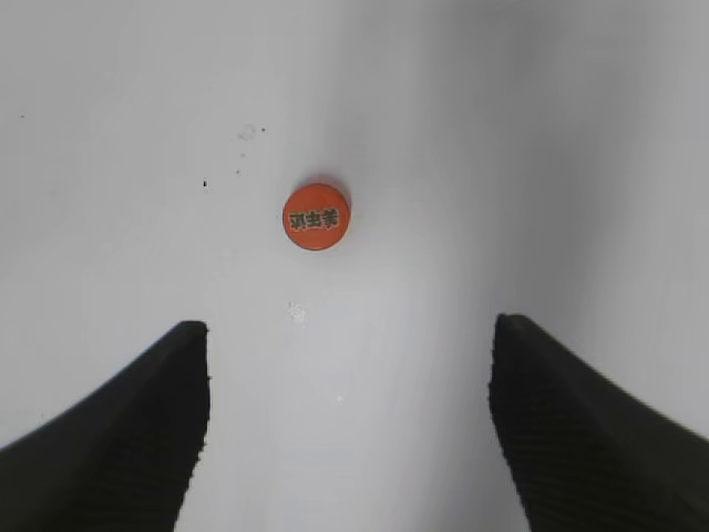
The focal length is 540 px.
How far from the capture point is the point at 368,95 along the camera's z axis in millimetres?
235

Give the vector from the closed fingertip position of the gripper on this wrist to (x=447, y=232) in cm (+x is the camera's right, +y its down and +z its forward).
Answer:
(4.1, -3.2, 12.1)

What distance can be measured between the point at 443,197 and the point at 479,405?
99 millimetres

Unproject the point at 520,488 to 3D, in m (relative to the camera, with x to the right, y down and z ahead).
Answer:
(0.032, 0.047, 0.106)

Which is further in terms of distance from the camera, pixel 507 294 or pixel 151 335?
pixel 151 335

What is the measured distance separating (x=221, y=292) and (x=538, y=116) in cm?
16.3

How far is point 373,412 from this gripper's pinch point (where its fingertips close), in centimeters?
15.1

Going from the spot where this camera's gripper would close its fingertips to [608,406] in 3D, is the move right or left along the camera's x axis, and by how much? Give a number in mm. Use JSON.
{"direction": "right", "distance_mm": 39}

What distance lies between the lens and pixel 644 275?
23.6cm

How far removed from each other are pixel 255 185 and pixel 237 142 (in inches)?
0.81

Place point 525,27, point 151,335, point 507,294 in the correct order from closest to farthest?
point 525,27
point 507,294
point 151,335

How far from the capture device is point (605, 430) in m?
0.076

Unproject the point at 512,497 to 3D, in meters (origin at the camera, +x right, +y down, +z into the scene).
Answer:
(0.074, 0.120, 0.262)

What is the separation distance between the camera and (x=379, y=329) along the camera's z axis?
0.831 ft

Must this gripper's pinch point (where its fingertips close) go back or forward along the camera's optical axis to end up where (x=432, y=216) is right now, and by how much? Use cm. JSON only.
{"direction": "forward", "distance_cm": 12.0}

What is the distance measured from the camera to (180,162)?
0.250 meters

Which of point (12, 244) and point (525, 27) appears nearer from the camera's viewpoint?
point (525, 27)

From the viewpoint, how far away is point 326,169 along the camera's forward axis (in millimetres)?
242

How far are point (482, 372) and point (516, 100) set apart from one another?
12.2 cm

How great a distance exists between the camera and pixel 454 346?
0.251m

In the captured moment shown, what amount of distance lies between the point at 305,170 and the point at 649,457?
19.5 centimetres

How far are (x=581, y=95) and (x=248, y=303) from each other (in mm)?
172

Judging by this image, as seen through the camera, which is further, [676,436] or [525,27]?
[525,27]

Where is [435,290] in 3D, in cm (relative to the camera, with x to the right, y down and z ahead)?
(3.6, 2.0, 24.7)

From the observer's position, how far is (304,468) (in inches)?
10.65

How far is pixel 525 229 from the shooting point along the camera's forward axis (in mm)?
238

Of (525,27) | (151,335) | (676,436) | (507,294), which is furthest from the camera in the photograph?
(151,335)
